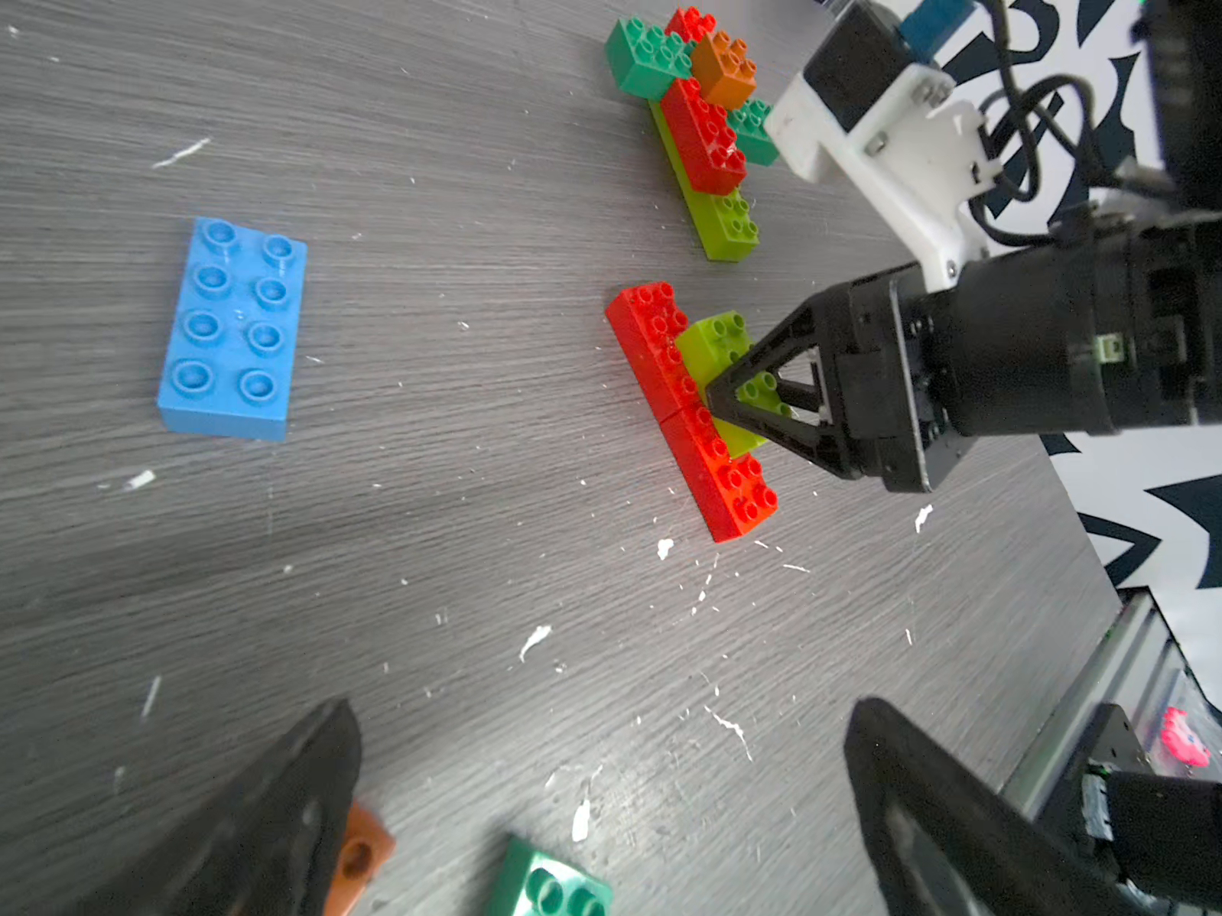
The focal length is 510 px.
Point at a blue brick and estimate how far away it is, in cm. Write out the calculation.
Pixel: (235, 329)
Edges: (219, 435), (245, 228)
Size in pixels = sqrt((245 - 219)^2 + (435 - 228)^2) = 209 px
Real size ≈ 6.7 cm
Distance = focal length * real size / size in pixels = 510 * 6.7 / 209 = 16.3 cm
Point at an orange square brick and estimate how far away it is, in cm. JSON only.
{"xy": [725, 71], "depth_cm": 31.3}
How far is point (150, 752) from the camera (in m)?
0.134
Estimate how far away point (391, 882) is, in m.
0.151
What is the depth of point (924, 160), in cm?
18.5
